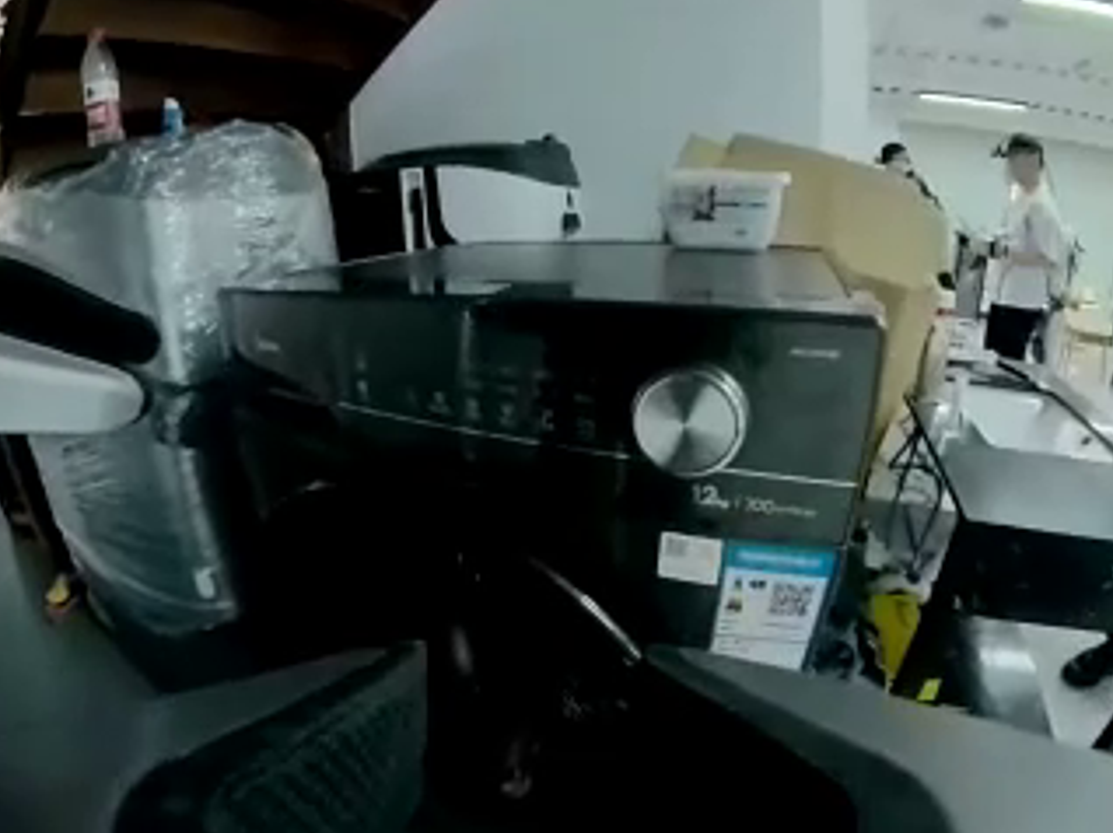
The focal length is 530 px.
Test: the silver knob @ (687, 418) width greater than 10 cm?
No.

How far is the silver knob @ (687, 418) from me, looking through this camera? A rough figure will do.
Depth: 29 cm.

